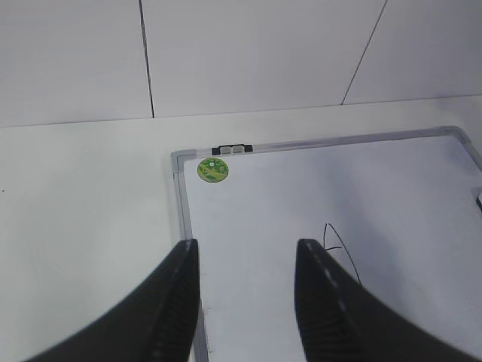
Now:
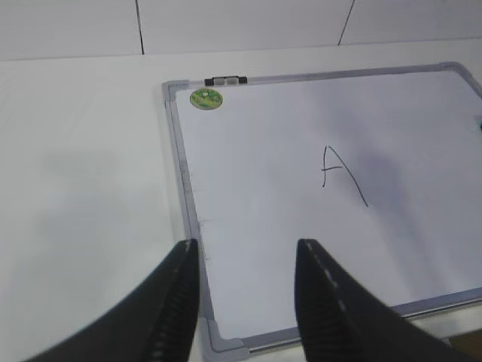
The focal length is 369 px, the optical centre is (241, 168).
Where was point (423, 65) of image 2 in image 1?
[424, 129]
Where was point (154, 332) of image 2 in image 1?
on the gripper
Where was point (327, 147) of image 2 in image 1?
[328, 225]
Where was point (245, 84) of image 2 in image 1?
[250, 153]
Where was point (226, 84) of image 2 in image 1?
[232, 152]
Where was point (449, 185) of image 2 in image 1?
[443, 267]
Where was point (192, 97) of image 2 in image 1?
[199, 168]
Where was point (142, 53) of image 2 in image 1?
[152, 116]
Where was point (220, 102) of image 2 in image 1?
[226, 174]
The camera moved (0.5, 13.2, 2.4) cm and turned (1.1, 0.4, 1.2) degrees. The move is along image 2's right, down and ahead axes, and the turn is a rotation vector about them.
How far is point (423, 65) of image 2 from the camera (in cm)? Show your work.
Same point in image 1: (424, 129)
Lens distortion: small
With the camera's turn undone = (424, 129) rotated by (-1.1, -0.4, -1.2) degrees = (420, 132)
Parallax in y = 132 − 65 = 67 px
Pixels from centre = 132 − 168 = -36 px
Depth = (focal length × move down − pixels from centre × move ahead) ÷ parallax = (369 × 13.2 − (-36) × 2.4) ÷ 67 = (4870.8 − (-86.4)) ÷ 67 = 4957.2 ÷ 67 = 74.0 cm
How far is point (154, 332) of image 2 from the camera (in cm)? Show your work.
Same point in image 1: it moves with the camera, so can't triangulate
Depth by eye ≈ 6.9 cm
